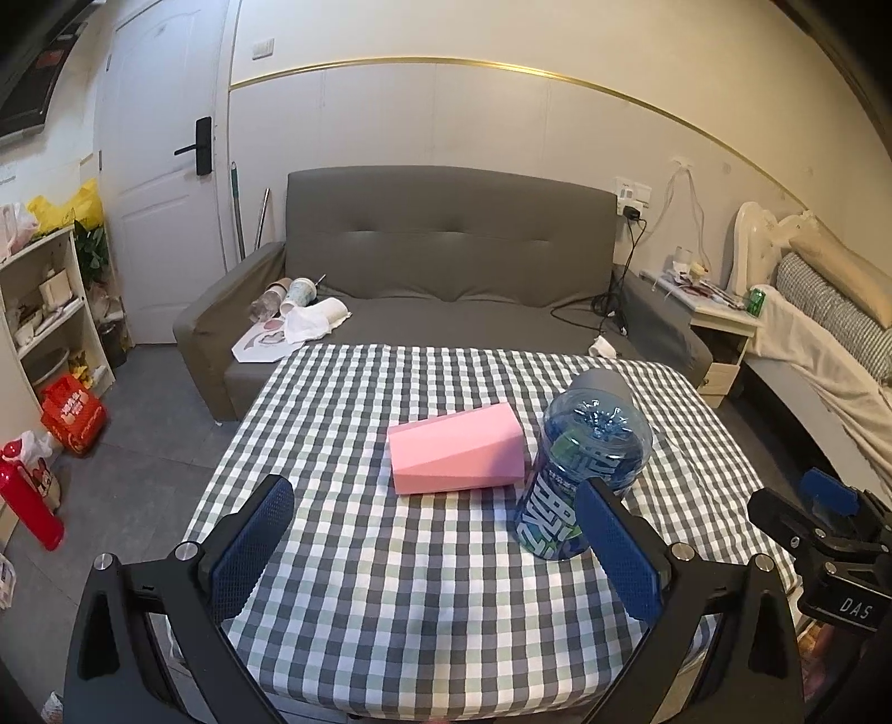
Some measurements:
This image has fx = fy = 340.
<question>Of the two sideways gaps around the blue bottle at <592, 433>, is the gap to the left border the larger one?</question>
<answer>yes</answer>
<question>Which way should the blue bottle at <592, 433> be pushed to move it toward the middle of the photo, right or left?</question>
<answer>left</answer>
